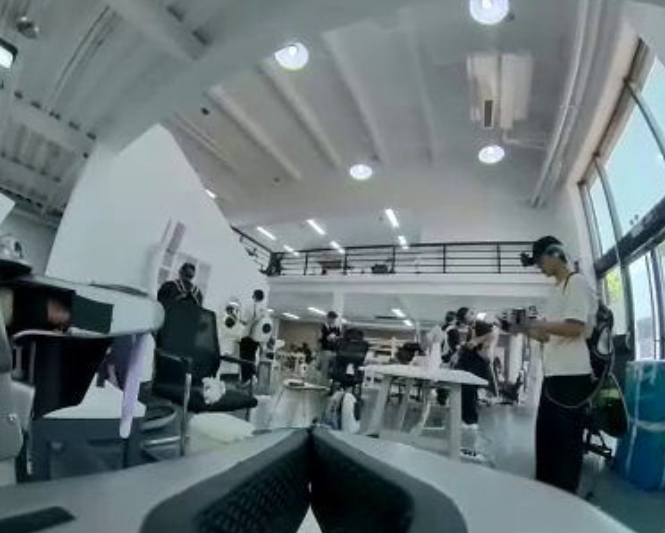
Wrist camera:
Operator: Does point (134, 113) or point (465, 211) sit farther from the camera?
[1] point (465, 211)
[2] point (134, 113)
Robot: 1
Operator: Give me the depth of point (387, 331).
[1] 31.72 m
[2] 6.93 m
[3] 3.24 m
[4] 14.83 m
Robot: 2
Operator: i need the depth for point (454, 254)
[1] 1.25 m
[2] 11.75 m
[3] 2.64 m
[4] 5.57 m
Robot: 4
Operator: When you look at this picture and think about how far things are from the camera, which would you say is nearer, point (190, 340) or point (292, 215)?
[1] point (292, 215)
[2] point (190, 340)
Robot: 2
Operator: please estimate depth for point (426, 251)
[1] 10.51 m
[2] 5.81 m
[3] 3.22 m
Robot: 2
